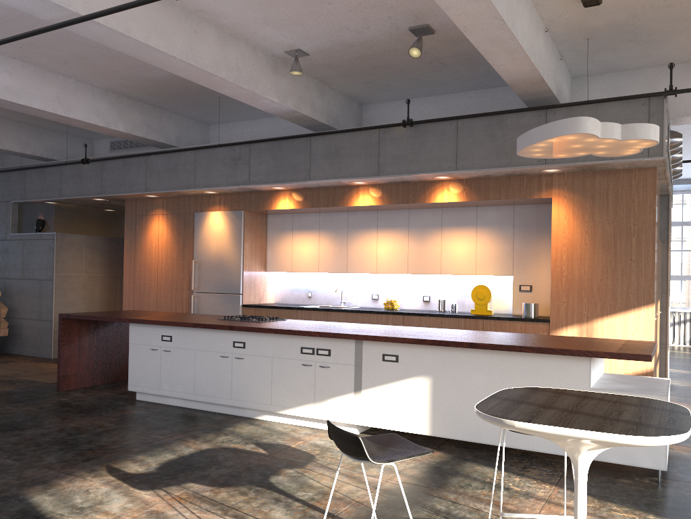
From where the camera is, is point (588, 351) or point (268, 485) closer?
point (268, 485)

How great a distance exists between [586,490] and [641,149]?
369 cm

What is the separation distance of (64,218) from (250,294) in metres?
4.07

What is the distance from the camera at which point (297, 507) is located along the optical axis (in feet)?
12.6

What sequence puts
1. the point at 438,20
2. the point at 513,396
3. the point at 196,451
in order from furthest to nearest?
the point at 438,20 > the point at 196,451 > the point at 513,396

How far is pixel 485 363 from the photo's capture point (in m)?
5.02

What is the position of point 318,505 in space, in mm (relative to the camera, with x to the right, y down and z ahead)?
(-337, 1506, 3876)

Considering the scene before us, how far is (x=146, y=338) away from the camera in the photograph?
6854mm

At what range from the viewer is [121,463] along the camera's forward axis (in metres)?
4.63

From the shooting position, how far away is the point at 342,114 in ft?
26.8

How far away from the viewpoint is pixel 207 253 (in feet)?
30.0

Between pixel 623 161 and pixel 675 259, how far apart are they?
9794mm

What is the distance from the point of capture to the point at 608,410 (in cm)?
250

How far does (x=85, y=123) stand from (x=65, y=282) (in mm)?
3521

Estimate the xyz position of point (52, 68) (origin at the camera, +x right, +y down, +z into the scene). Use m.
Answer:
(-3.92, -2.50, 7.34)

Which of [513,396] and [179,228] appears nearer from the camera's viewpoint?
[513,396]

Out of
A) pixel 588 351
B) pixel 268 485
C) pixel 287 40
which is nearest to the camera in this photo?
pixel 268 485

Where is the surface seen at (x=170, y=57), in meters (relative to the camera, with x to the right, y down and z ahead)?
(-1.84, -1.98, 5.49)

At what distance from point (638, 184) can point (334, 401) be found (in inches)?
155

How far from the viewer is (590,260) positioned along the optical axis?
21.8 feet

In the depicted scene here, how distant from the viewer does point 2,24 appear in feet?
19.9

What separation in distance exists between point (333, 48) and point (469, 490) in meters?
4.73

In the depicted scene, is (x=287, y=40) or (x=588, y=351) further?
(x=287, y=40)
